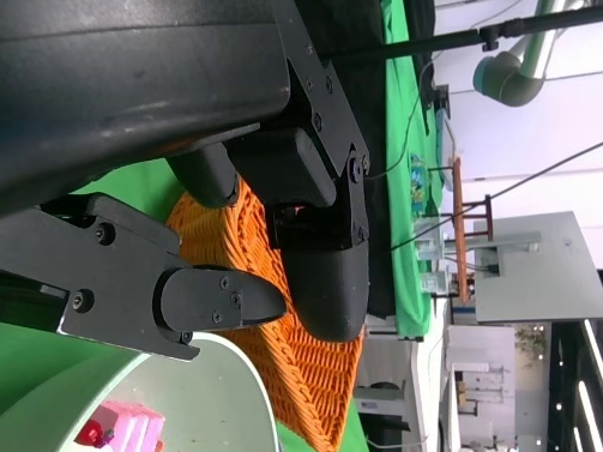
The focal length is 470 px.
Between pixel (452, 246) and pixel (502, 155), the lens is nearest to pixel (452, 246).
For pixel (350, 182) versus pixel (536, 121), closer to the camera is pixel (350, 182).
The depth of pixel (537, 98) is 2.02 m.
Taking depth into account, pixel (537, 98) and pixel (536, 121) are 0.10 m apart.
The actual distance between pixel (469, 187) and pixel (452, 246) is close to 1.19 m.
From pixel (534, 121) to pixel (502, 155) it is 0.19 m.
